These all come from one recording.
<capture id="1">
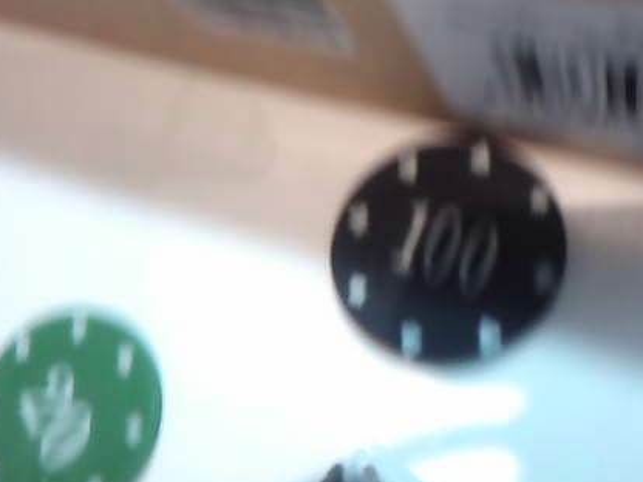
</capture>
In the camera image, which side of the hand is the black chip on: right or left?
Right
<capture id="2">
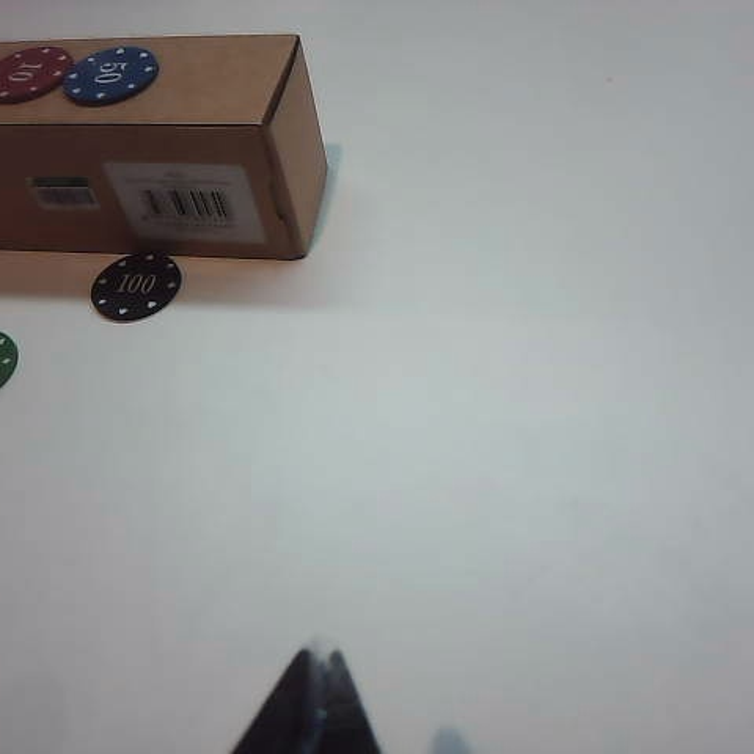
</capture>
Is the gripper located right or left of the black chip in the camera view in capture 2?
Right
